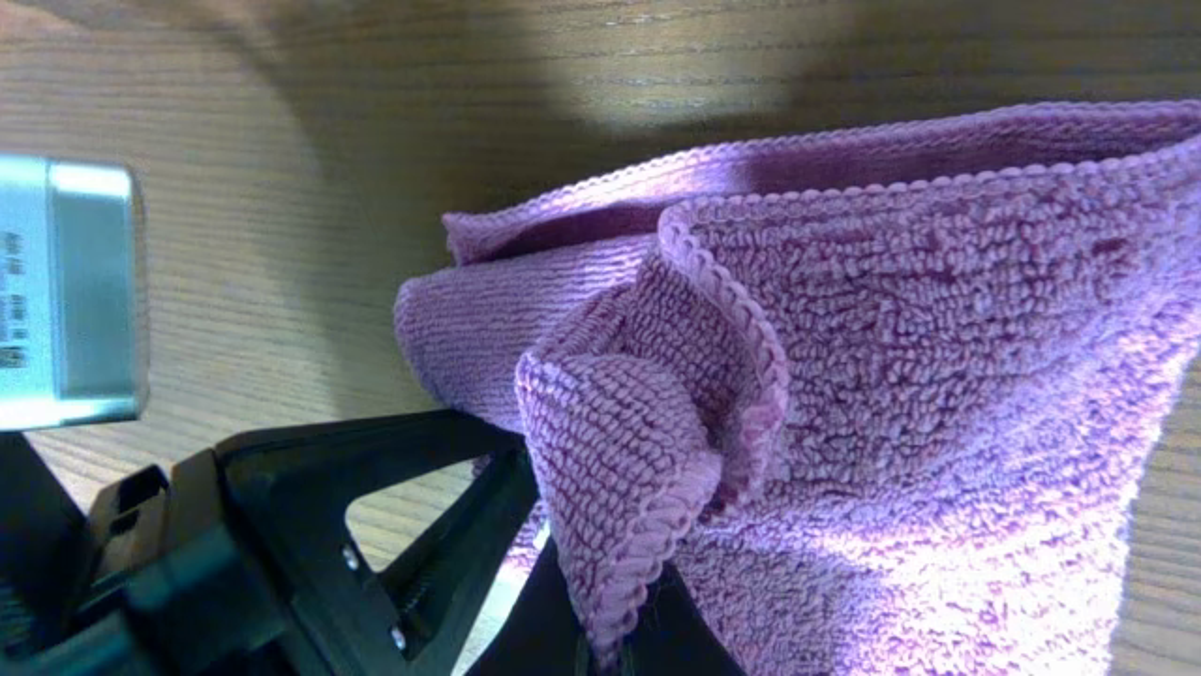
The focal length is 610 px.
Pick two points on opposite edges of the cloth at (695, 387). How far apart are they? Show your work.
Physical span ≈ 14.6 cm
Opposite edges: (428, 387), (1179, 387)
Apparent span = 1179 - 428 = 751 px
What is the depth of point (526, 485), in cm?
16.0
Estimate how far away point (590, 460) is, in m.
0.077
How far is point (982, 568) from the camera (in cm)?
11.0
